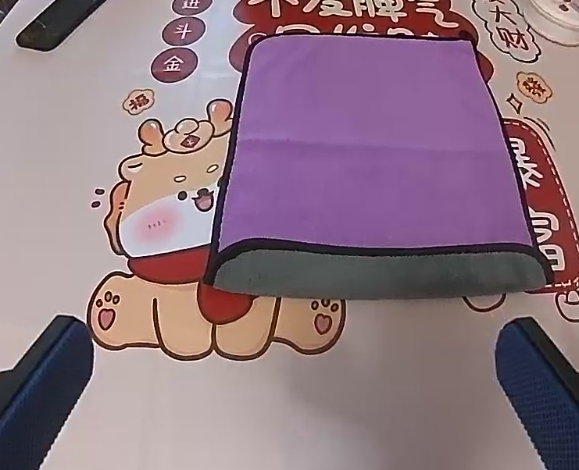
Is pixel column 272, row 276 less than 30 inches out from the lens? yep
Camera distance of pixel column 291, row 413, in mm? 340
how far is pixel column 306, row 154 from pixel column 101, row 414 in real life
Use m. 0.295
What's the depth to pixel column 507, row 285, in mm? 380
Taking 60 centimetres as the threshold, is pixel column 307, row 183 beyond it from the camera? nope
